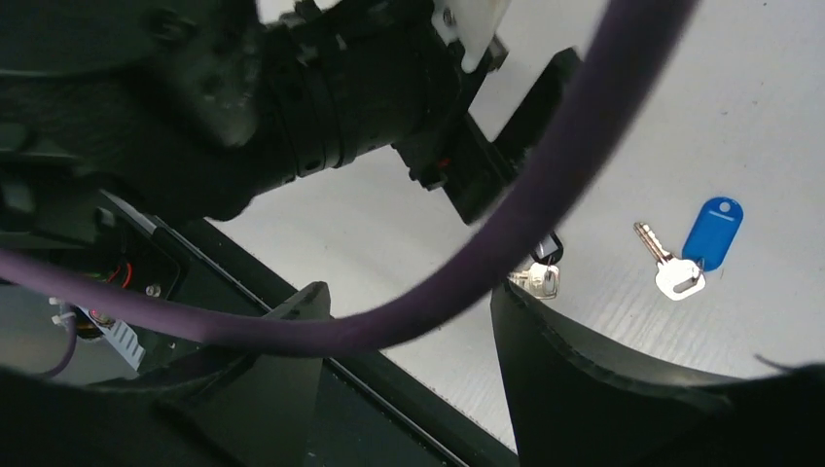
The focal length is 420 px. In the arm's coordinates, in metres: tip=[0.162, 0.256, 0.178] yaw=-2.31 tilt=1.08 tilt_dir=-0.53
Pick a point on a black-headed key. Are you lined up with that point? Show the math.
Black-headed key: pixel (536, 279)
Spot straight below the gripper: (493, 296)
Gap right in the image ≈ 0.030 m
Gap up in the image ≈ 0.011 m
Image right, in the arm's axes = (cos(yaw), sin(yaw)) = (cos(-2.31), sin(-2.31)) = (-0.674, -0.739)
Image up, in the arm's axes = (-sin(yaw), cos(yaw)) = (0.739, -0.674)
Move = gap right × image right + gap up × image up = 0.030 × (-0.674, -0.739) + 0.011 × (0.739, -0.674) = (-0.012, -0.030) m
New position = tip + move = (0.162, 0.256) + (-0.012, -0.030) = (0.150, 0.226) m
Distance to move = √((-0.012)² + (-0.030)²) = 0.032 m
Lined up (within 0.02 m)? 0.032 ≥ 0.02, so no
